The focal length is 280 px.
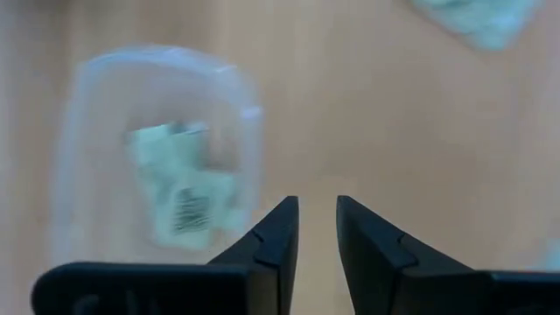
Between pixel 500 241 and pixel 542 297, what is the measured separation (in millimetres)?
173

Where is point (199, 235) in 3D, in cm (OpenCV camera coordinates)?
(-5.4, 4.9, 18.2)

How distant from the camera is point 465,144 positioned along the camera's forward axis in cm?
16.7

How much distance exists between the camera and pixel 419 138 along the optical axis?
16.8 centimetres

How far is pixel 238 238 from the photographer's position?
0.181m

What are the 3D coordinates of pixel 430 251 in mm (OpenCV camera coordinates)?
(33, 21, 64)

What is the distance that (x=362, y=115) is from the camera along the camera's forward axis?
0.170 metres

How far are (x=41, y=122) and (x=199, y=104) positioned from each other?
110 millimetres

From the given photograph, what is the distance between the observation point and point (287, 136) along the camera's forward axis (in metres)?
0.175

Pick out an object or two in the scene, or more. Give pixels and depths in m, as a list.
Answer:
- tub (157, 149): 0.177 m

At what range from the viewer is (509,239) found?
0.558 feet

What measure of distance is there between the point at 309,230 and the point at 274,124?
0.070 meters

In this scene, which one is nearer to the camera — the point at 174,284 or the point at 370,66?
the point at 174,284

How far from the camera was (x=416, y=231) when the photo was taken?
0.175 meters

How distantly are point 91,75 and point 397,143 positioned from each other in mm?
198

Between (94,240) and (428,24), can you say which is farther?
(94,240)

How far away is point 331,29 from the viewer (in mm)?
166

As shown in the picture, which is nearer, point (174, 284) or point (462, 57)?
point (174, 284)
